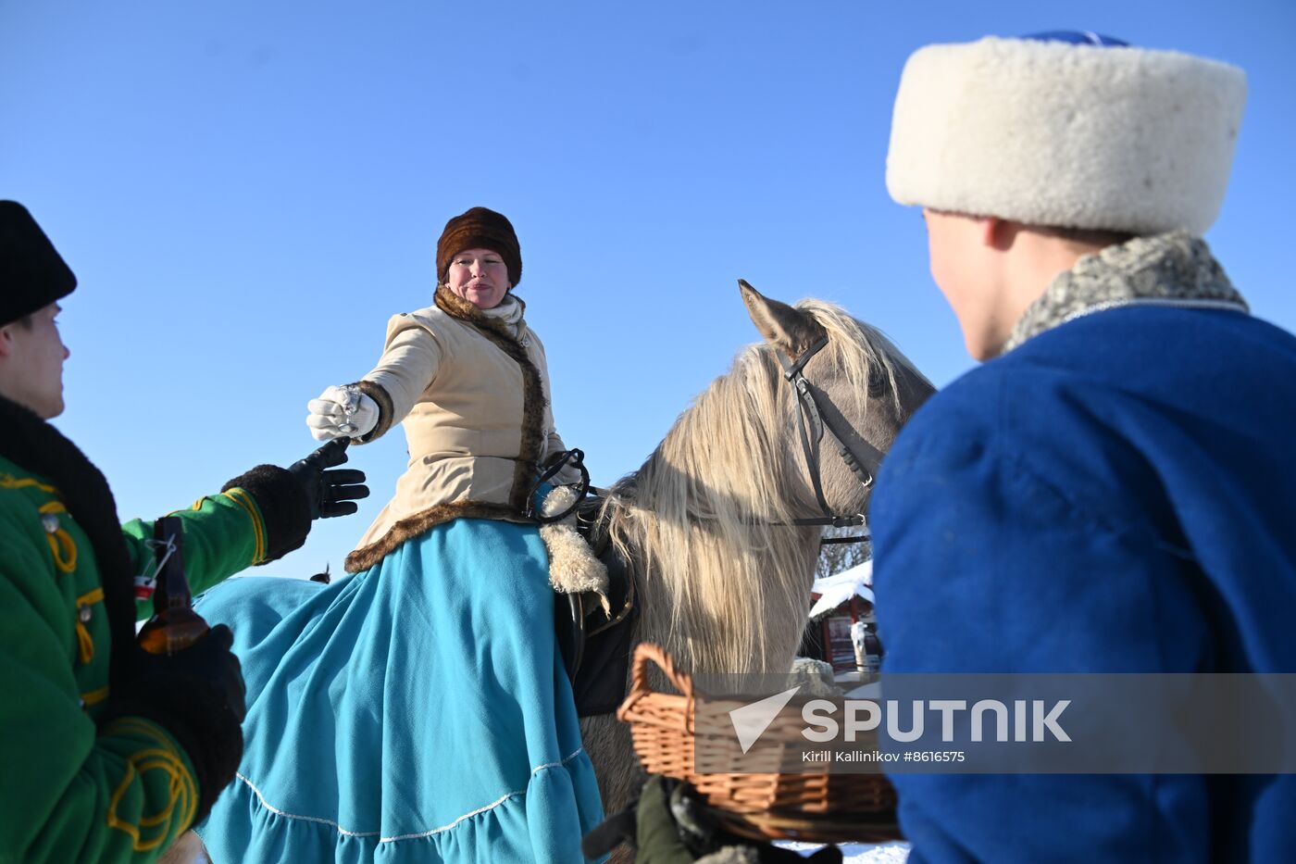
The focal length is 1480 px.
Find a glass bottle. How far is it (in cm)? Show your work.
Position in the image: (171, 595)
Opposite edges: (168, 517), (172, 653)
Span in the image = √((172 − 168)² + (653 − 517)²) = 136 px
Real span ≈ 13.8 cm
Depth = focal length × real span / span in the image = 1480 × 13.8 / 136 = 150.2 cm
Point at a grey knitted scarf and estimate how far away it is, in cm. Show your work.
Position in the image: (1133, 283)
Opposite edges: (1014, 327), (1218, 262)
Span in the image = √((1218 − 1014)² + (327 − 262)²) = 214 px
Real span ≈ 14.8 cm
Depth = focal length × real span / span in the image = 1480 × 14.8 / 214 = 102.4 cm
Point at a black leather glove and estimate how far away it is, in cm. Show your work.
Position in the image: (191, 705)
Opposite edges: (136, 644), (230, 780)
Span in the image = √((230 − 136)² + (780 − 644)²) = 165 px
Real span ≈ 15.2 cm
Depth = focal length × real span / span in the image = 1480 × 15.2 / 165 = 136.3 cm
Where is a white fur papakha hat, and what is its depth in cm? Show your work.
Position in the image: (1065, 132)
Opposite edges: (891, 125), (1237, 138)
Span in the image = √((1237 − 891)² + (138 − 125)²) = 346 px
Real span ≈ 24.2 cm
Depth = focal length × real span / span in the image = 1480 × 24.2 / 346 = 103.5 cm
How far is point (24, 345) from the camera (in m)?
1.397
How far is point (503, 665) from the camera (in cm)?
214.1
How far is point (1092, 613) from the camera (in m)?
0.921
